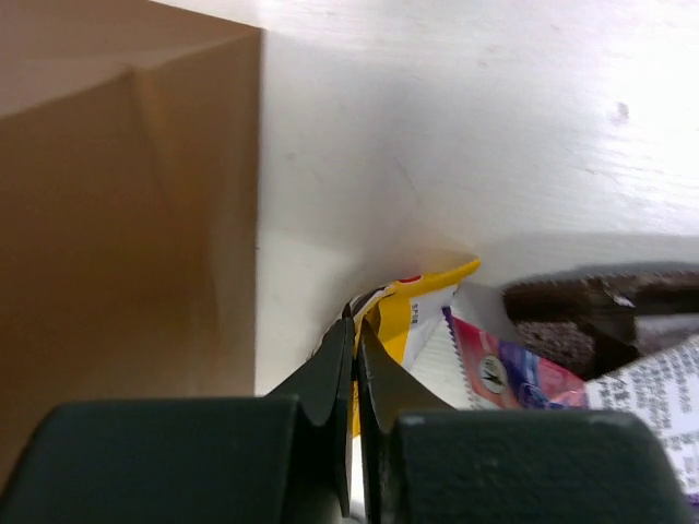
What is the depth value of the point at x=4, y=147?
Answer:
6.7 centimeters.
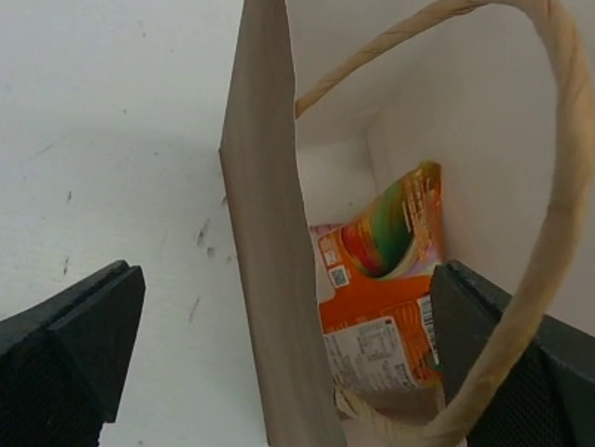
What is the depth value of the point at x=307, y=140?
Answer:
42.5 centimeters.
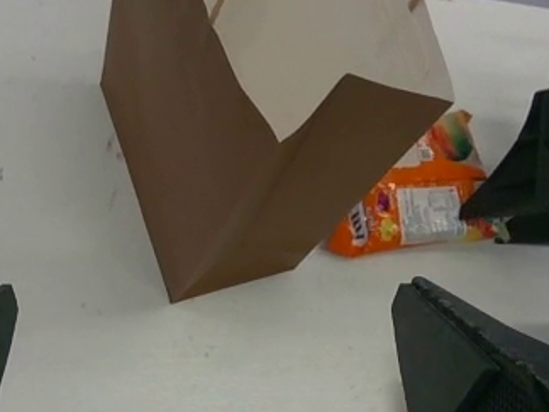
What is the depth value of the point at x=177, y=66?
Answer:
37.2 centimeters.
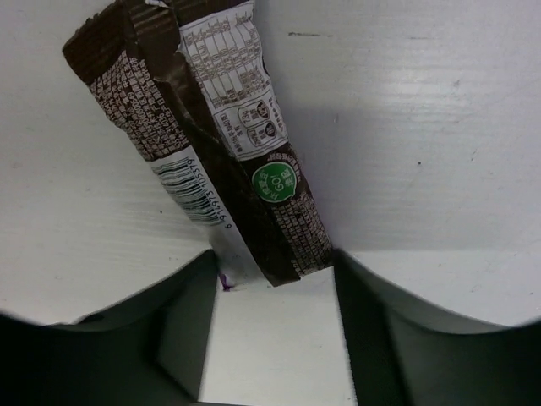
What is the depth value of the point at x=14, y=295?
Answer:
19.6 centimeters.
